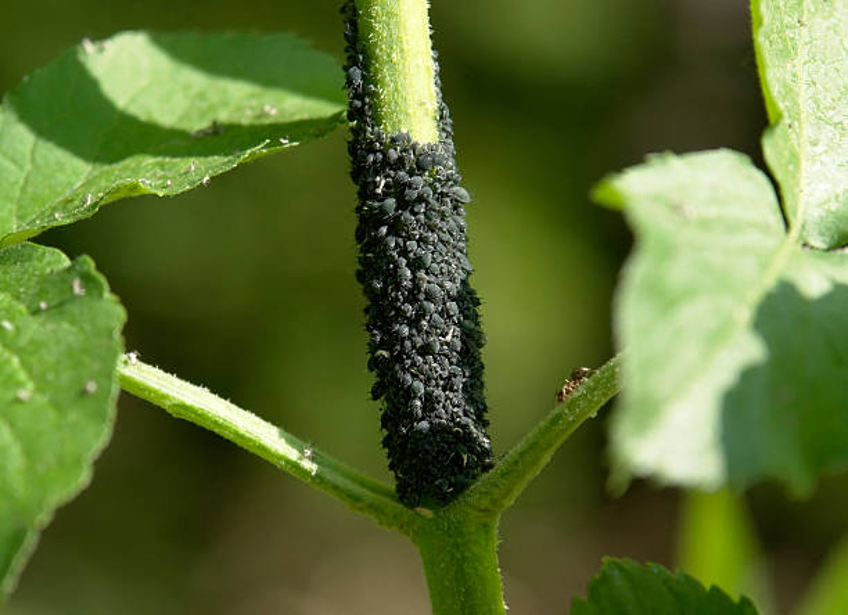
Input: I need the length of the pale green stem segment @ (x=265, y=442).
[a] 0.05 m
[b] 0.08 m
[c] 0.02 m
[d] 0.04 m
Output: [d]
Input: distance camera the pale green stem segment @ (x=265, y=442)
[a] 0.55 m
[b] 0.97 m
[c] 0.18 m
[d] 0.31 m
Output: [c]
